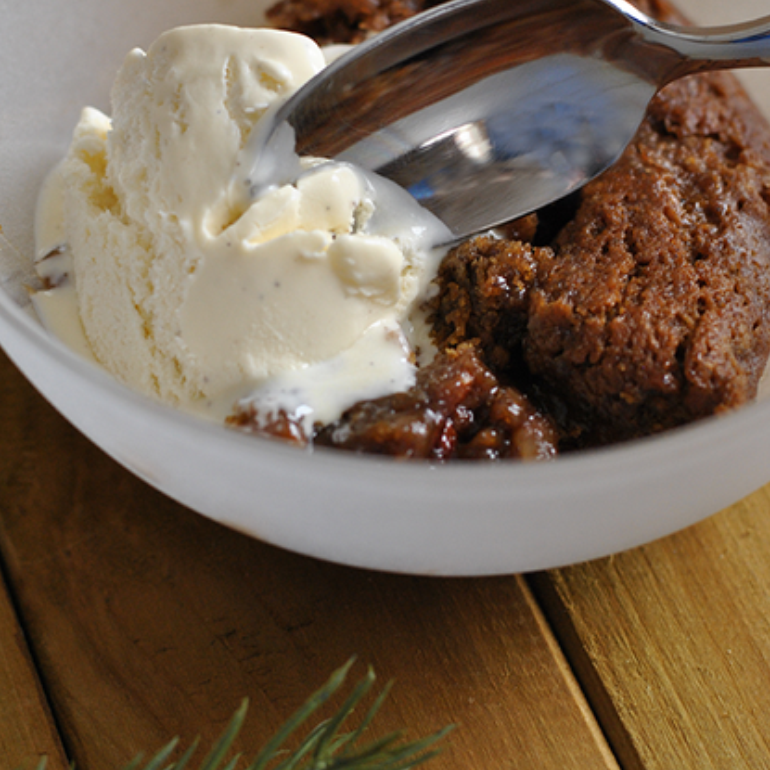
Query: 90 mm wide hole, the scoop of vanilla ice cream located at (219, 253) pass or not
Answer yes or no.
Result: Yes
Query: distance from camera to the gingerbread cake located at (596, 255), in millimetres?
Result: 252
